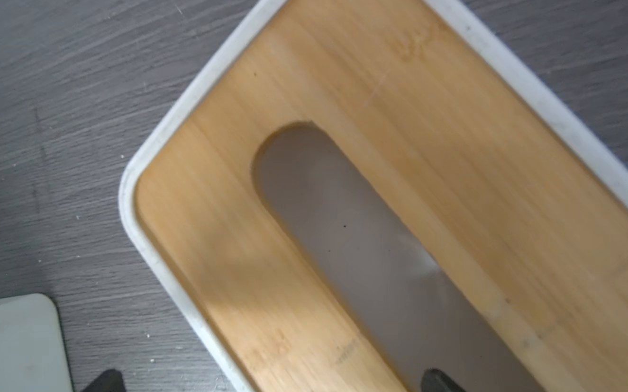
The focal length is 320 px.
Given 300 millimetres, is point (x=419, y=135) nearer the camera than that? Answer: Yes.
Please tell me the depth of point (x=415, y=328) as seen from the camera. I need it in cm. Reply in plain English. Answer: The z-distance from the camera to point (x=415, y=328) is 15.5 centimetres.
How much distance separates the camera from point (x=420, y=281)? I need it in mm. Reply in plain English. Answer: The camera sees point (x=420, y=281) at a depth of 153 millimetres.
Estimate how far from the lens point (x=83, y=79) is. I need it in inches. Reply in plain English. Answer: Point (x=83, y=79) sits 7.0 inches from the camera.
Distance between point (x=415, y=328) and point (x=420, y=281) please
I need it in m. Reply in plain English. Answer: The straight-line distance between point (x=415, y=328) and point (x=420, y=281) is 0.021 metres.
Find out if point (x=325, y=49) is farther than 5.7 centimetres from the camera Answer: Yes.
